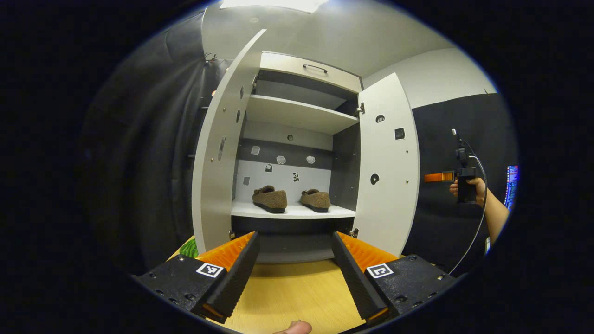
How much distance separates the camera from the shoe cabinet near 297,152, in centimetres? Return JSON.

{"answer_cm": 73.4}

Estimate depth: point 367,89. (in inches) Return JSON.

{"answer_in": 20.0}

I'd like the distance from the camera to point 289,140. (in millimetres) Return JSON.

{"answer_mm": 728}

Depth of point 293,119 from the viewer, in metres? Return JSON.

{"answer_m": 0.643}

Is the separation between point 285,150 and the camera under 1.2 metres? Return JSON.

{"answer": true}

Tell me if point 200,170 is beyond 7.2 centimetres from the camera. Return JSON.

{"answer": true}

